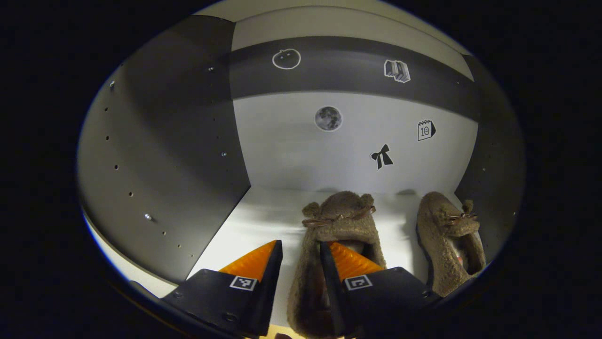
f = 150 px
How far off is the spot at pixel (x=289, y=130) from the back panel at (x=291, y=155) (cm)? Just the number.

4.8

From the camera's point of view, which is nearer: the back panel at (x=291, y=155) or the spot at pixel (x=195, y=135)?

spot at pixel (x=195, y=135)

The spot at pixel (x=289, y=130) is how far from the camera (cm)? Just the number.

21.7

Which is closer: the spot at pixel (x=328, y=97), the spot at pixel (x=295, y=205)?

spot at pixel (x=328, y=97)

